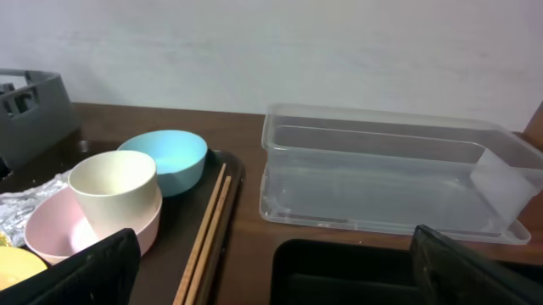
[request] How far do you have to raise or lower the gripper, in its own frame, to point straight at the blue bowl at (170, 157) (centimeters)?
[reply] down 11.4 cm
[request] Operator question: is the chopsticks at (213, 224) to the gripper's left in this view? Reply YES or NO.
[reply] YES
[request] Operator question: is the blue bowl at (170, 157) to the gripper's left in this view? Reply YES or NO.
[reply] YES
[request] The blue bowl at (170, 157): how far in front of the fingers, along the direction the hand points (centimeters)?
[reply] 31.0 cm
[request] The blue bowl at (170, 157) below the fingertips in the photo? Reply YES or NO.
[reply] NO
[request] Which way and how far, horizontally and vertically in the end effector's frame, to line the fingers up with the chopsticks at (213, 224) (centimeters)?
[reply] left 6.5 cm; down 13.7 cm
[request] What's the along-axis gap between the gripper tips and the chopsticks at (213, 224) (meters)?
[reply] 0.181 m
